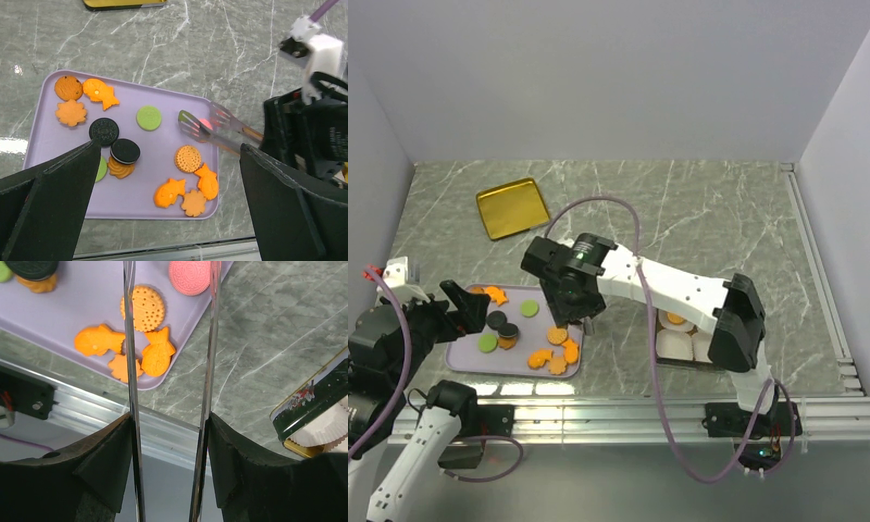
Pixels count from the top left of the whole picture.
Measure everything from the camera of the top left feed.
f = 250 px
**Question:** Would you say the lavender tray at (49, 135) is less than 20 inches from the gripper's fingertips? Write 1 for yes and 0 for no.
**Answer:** 1

